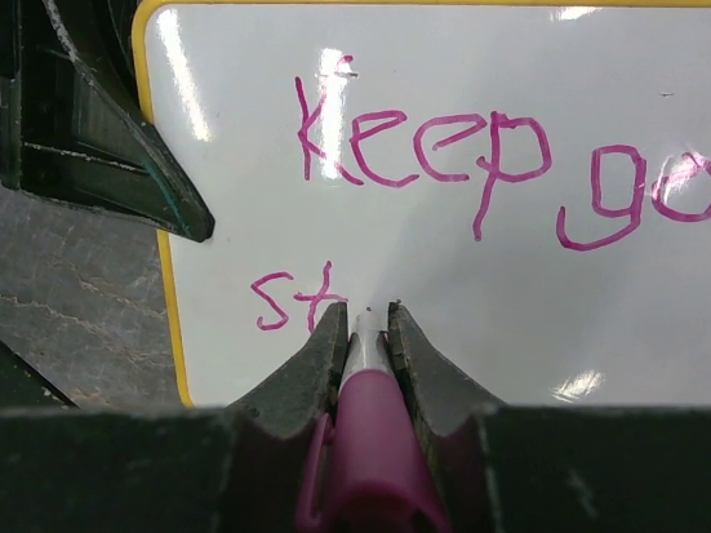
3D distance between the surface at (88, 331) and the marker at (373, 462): 32.9 cm
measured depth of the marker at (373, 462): 6.9 cm
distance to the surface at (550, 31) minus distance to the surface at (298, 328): -7.9 cm
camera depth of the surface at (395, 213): 19.3 cm
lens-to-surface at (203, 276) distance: 24.0 cm
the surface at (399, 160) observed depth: 18.5 cm
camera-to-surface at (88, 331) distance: 34.4 cm
